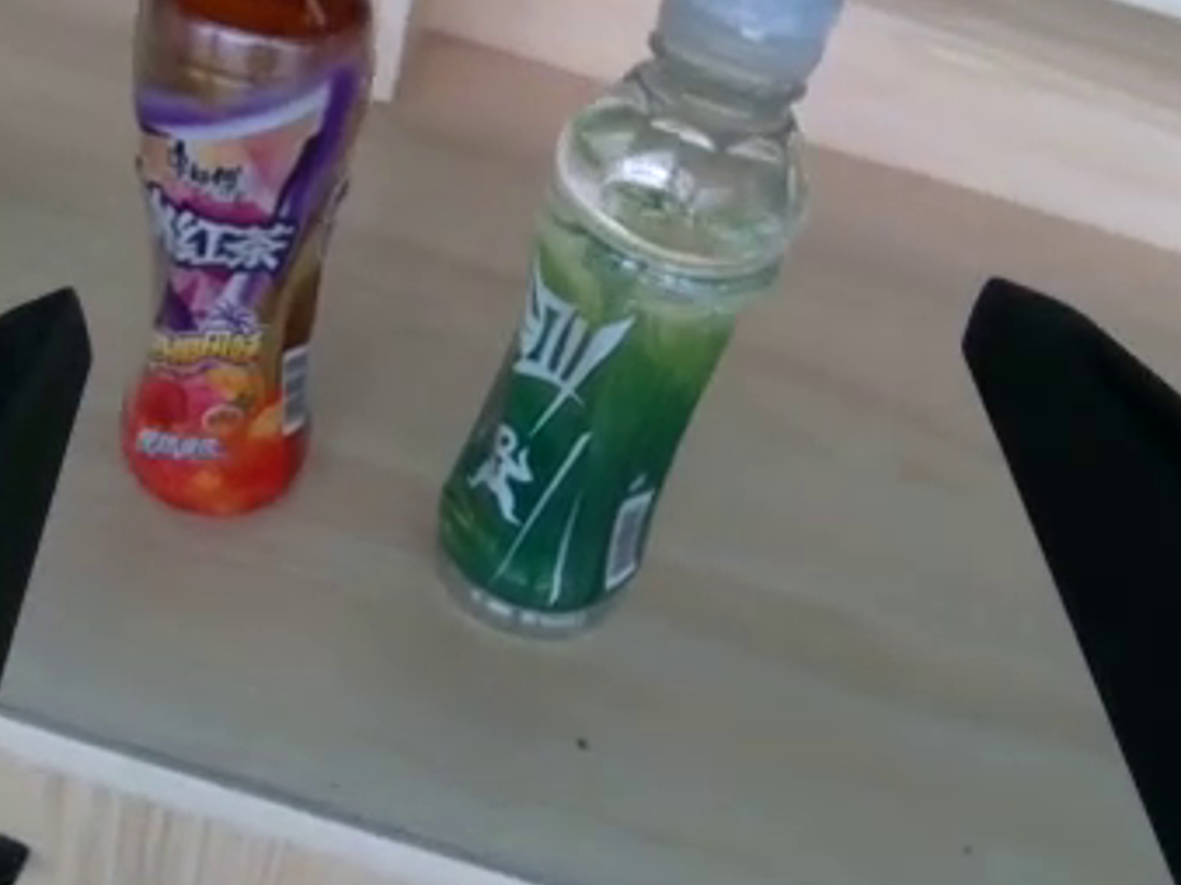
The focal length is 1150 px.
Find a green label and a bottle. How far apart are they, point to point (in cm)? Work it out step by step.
Green label: pixel (552, 486), depth ≈ 33.7 cm
Bottle: pixel (252, 54), depth ≈ 27.6 cm
Offset in the image plane ≈ 13.4 cm
Depth offset = 33.7 - 27.6 = 6.1 cm
Distance = sqrt(offset in the image plane^2 + depth offset^2) = sqrt(13.4^2 + 6.1^2) = 14.7 cm
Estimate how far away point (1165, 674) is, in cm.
9.1
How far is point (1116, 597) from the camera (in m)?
0.098
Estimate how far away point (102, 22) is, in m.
0.641
